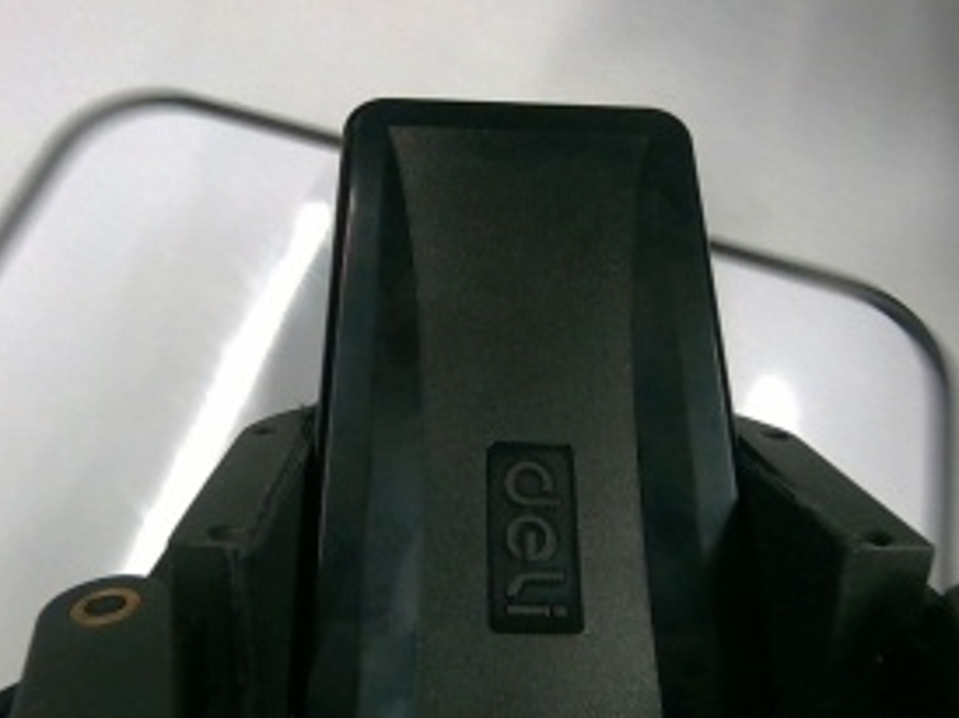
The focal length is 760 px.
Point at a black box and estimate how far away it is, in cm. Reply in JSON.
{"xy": [516, 509], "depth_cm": 7.7}
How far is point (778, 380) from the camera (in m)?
0.13
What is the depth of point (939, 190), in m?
0.15
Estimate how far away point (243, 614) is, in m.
0.06
